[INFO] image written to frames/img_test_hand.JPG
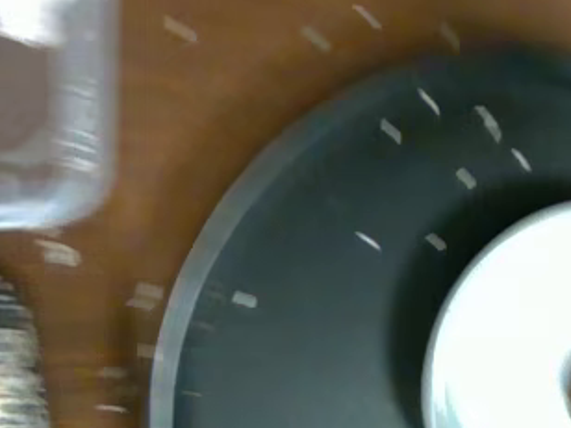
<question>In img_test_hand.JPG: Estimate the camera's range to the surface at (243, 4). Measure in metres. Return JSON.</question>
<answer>{"value_m": 0.293}</answer>
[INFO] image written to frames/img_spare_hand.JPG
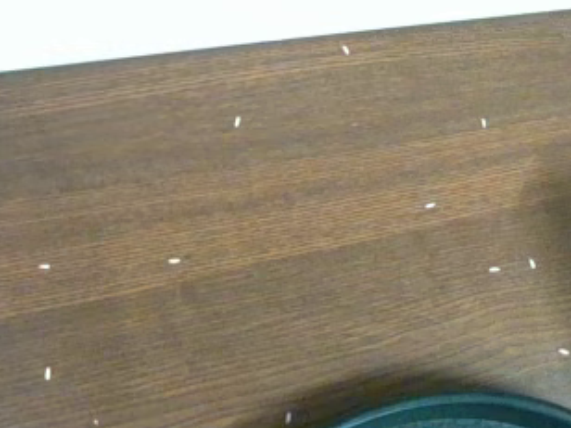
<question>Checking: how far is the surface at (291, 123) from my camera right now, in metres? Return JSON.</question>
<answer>{"value_m": 0.403}</answer>
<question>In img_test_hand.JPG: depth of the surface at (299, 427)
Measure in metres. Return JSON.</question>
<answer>{"value_m": 0.303}</answer>
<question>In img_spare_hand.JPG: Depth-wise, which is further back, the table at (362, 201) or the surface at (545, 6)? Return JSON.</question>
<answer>{"value": "surface at (545, 6)"}</answer>
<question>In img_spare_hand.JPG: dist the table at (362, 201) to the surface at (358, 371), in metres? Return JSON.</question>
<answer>{"value_m": 0.108}</answer>
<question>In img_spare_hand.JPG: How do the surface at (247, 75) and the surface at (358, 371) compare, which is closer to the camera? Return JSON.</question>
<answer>{"value": "surface at (358, 371)"}</answer>
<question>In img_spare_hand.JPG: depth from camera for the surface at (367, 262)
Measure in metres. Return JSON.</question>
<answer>{"value_m": 0.373}</answer>
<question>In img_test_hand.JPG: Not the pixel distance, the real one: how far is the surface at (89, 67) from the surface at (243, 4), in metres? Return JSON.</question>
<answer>{"value_m": 0.073}</answer>
